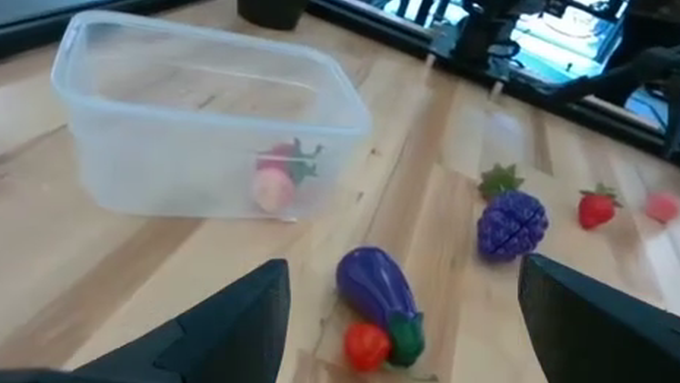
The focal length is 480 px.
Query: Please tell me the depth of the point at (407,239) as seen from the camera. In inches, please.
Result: 14.0
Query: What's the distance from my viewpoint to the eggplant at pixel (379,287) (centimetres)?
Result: 27.0
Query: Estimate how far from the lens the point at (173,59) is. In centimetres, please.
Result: 33.7
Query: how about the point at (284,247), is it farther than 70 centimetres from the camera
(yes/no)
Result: No.
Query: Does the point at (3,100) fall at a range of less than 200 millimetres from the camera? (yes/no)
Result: No.
